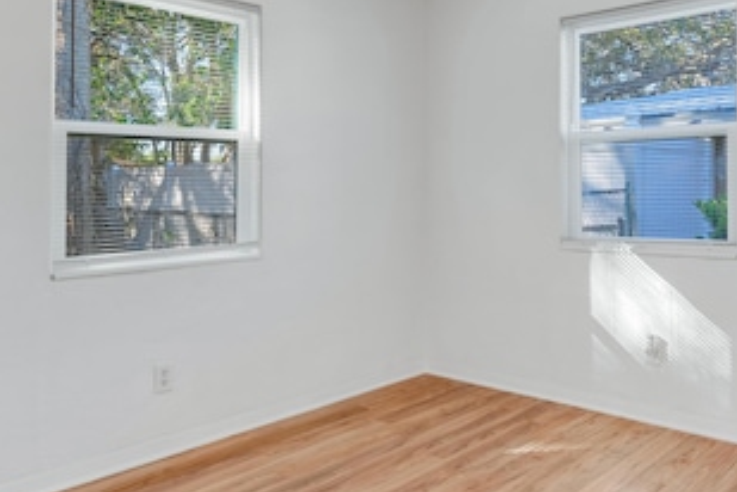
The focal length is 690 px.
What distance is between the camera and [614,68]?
11.7ft

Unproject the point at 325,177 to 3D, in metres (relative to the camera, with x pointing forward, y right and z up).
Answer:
(3.90, -0.22, 0.39)

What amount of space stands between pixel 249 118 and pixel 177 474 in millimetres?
1703

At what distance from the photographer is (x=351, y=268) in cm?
408

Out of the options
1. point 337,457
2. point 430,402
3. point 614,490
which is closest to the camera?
point 614,490

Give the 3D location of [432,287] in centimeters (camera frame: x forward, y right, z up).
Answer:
(445, 43, -26)

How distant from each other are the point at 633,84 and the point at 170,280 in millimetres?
2515

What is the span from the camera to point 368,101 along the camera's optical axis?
4085 millimetres

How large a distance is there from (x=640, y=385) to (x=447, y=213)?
1562 mm

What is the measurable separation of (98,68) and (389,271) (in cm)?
199

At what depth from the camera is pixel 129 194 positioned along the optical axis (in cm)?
322

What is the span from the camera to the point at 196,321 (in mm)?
3410

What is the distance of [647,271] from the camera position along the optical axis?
340cm

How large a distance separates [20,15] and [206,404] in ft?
6.12

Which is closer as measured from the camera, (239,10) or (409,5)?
(239,10)

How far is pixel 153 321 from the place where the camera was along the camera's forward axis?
3.26 meters

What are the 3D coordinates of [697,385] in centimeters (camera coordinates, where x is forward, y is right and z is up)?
(323, 161, -68)

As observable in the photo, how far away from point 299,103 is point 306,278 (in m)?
0.95

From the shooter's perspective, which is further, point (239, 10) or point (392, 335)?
point (392, 335)

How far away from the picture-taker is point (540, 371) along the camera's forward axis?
12.8ft

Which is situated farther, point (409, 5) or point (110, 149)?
point (409, 5)

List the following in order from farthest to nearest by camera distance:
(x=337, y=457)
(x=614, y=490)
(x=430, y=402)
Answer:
(x=430, y=402), (x=337, y=457), (x=614, y=490)

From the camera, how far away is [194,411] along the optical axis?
3.42 m
